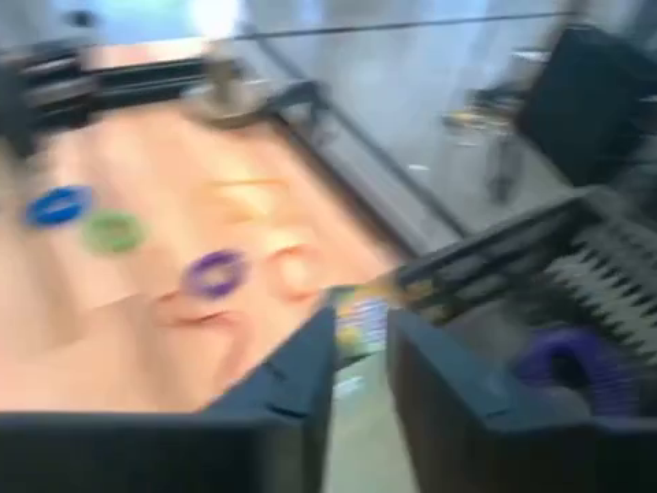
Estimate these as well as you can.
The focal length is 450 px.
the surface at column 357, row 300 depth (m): 0.393
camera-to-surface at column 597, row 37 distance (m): 2.017
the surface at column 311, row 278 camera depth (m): 0.437
